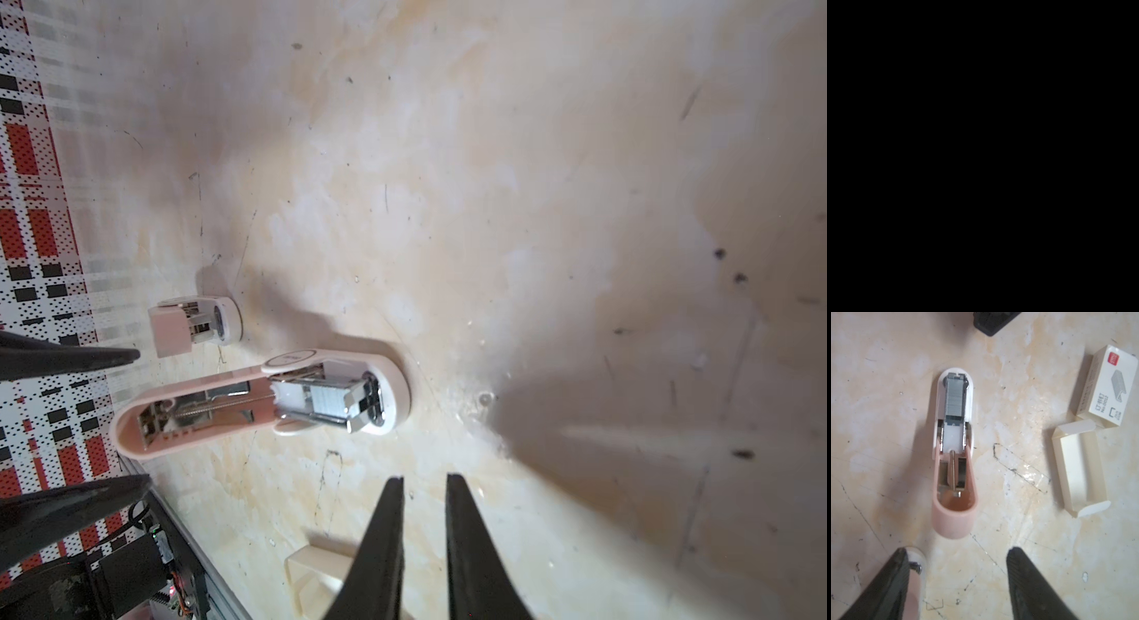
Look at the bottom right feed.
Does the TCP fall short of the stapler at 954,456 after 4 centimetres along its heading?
Yes
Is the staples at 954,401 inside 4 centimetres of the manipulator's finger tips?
No
